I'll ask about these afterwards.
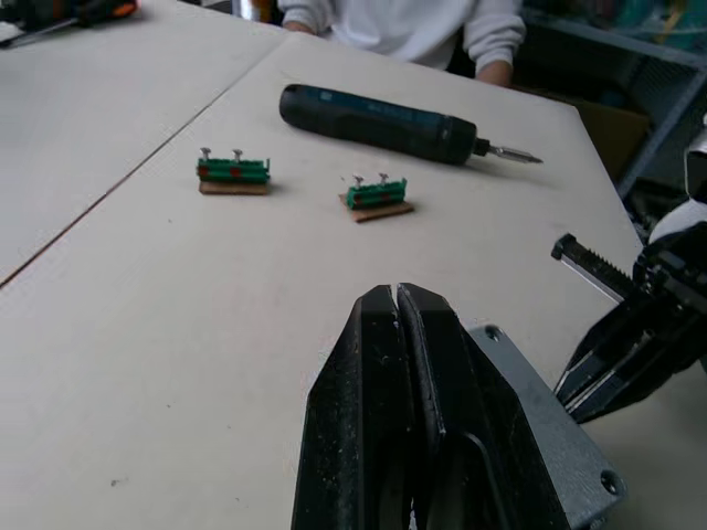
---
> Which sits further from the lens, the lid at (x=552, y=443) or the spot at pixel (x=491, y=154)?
The spot at pixel (x=491, y=154).
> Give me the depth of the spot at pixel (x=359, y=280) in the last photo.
26 centimeters.
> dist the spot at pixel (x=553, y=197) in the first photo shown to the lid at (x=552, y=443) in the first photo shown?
29 centimeters.
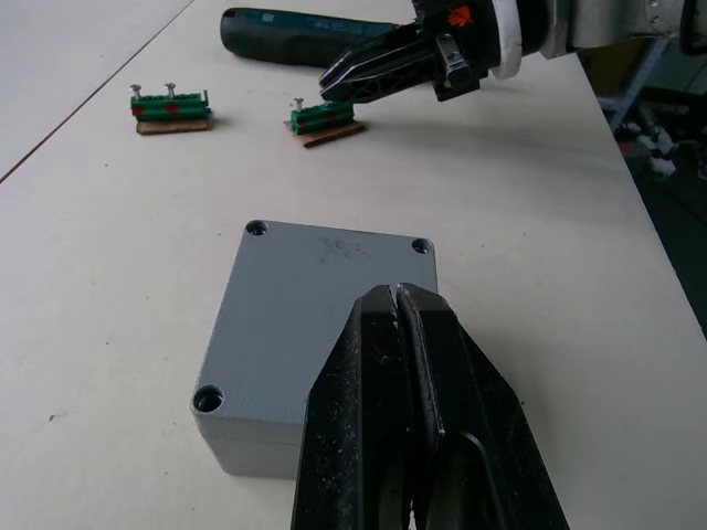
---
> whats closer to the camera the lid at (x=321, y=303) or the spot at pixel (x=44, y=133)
The lid at (x=321, y=303).
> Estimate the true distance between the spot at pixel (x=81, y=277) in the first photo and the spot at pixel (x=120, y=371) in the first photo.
7 centimeters.
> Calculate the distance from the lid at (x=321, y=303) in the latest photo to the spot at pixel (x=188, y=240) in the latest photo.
12 centimeters.
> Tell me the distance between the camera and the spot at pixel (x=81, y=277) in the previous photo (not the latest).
23 centimeters.
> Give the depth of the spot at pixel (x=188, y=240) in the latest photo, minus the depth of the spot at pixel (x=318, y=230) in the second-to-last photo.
-6 centimeters.
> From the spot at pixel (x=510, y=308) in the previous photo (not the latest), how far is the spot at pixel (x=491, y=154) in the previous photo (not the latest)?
20 centimeters.
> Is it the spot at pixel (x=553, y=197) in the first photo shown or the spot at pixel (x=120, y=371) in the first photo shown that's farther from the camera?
The spot at pixel (x=553, y=197) in the first photo shown.
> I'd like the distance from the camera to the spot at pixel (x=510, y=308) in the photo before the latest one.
27 centimeters.
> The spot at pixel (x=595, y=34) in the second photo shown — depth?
23 centimeters.
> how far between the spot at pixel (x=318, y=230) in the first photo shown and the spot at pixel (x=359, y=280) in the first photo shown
5 centimeters.
